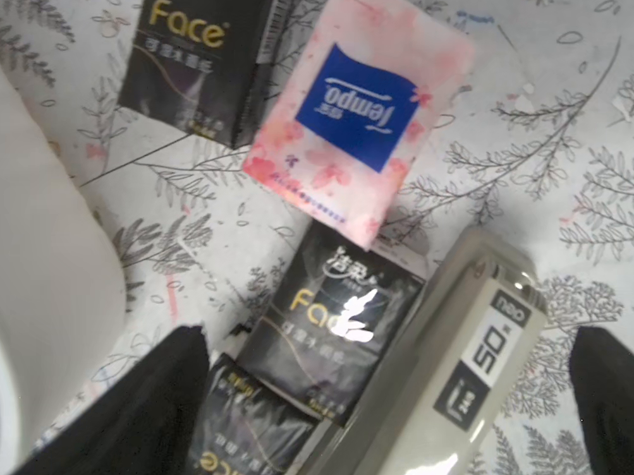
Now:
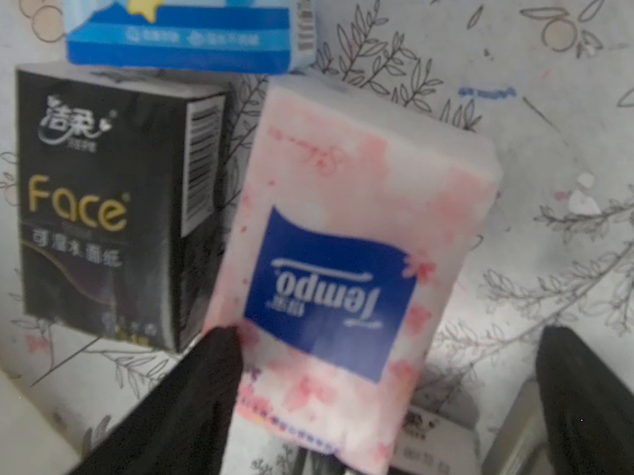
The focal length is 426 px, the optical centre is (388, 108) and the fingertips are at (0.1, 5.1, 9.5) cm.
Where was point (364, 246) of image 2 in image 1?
[390, 77]
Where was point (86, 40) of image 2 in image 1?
out of view
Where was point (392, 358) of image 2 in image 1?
[392, 156]
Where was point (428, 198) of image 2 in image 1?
[436, 52]
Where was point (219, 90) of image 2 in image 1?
out of view
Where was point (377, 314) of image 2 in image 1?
[389, 124]
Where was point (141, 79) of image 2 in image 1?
out of view
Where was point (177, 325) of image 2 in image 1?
[236, 128]
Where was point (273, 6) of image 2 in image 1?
out of view
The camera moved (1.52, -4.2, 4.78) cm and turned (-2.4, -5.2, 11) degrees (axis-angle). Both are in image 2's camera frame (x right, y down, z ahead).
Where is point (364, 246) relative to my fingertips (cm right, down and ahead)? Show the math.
Same point in image 1: (390, 77)
Lens distortion: small
With the camera's turn undone = (390, 77) rotated by (2.4, 5.2, -11) degrees = (421, 55)
Shift in y = 55 - 246 = -191 px
Pixels from centre = 55 - 108 = -53 px
Depth = (focal length × move down - pixels from centre × move ahead) / shift = (426 × (-4.2) - (-53) × 4.78) / (-191) = (-1789.2 - (-253.34)) / (-191) = -1535.86 / (-191) = 8.0 cm
Right of the camera = (x - centre x) × depth / focal length = (364 - 388) × 8.0 / 426 = -0.5 cm
Down from the camera = (y - centre y) × depth / focal length = (246 - 108) × 8.0 / 426 = 2.6 cm
Offset = (right, down, depth) - fingertips = (-0.5, 2.6, 8.0) - (0.1, 5.1, 9.5) = (-0.6, -2.5, -1.5) cm
Would closing now pinch that exact spot? no
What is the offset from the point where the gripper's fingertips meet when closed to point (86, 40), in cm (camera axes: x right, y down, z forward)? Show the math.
Same point in image 1: out of view, so can't triangulate
Depth by eye ≈ 9.2 cm
Right of the camera = (x - centre x) × depth / focal length = (86 - 388) × 9.2 / 426 = -6.5 cm
Down from the camera = (y - centre y) × depth / focal length = (40 - 108) × 9.2 / 426 = -1.5 cm
Offset = (right, down, depth) - fingertips = (-6.5, -1.5, 9.2) - (0.1, 5.1, 9.5) = (-6.6, -6.6, -0.3) cm
Would closing now pinch that exact spot? no
